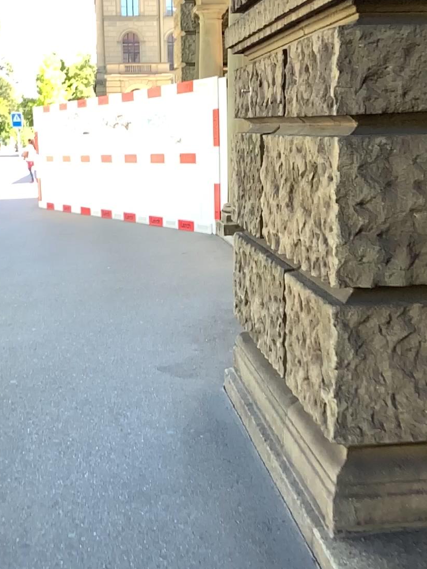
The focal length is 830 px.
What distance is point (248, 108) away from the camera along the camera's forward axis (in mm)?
3683

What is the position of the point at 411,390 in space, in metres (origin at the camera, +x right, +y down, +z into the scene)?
(0.62, 0.33, 2.61)

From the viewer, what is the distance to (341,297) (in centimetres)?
252

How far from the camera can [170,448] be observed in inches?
144

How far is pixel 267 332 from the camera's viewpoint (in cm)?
357

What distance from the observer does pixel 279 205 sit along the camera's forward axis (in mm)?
3181

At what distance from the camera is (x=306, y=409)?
2871 millimetres

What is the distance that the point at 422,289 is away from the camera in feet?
8.39

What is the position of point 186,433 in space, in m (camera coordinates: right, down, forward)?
(-0.13, 0.69, 3.85)

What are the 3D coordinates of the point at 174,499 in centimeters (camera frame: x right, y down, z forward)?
(-15, 82, 315)

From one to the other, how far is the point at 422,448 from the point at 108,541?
1.11 metres

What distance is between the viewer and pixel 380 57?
2.40m

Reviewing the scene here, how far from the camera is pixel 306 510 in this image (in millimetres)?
2895
